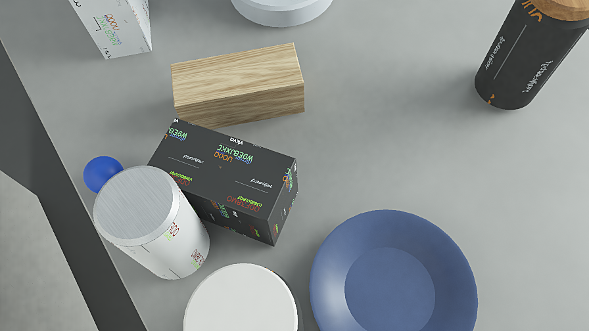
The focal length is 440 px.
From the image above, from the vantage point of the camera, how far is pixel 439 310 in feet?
1.324

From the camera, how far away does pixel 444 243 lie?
1.377 ft

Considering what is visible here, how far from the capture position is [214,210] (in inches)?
16.05

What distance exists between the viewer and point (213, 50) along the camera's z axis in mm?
557

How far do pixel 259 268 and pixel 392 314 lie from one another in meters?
0.148

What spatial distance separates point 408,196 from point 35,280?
777mm

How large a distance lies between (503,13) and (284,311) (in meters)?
0.478

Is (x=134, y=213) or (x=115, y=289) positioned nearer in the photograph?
(x=134, y=213)

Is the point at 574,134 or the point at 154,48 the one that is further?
the point at 154,48

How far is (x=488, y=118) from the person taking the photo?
0.500m

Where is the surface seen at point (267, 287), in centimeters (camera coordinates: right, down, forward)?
(-2.0, 9.0, 32.6)

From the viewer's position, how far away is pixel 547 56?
1.366ft

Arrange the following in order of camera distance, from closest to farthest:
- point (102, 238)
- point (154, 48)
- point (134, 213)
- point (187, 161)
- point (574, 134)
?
1. point (134, 213)
2. point (187, 161)
3. point (102, 238)
4. point (574, 134)
5. point (154, 48)

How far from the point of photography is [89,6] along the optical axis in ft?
1.580

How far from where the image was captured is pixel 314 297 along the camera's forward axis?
399 mm

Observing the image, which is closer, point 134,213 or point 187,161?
point 134,213

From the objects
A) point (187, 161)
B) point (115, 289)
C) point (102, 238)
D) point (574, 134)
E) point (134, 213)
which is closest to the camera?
point (134, 213)

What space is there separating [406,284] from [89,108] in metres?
0.406

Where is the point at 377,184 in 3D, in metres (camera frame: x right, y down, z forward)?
(0.088, 0.020, 0.469)

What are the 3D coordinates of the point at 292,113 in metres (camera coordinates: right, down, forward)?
(-0.002, -0.059, 0.509)

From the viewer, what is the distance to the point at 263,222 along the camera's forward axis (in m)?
0.382

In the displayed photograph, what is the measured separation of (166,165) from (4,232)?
0.669 meters

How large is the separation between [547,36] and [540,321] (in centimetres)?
25.7
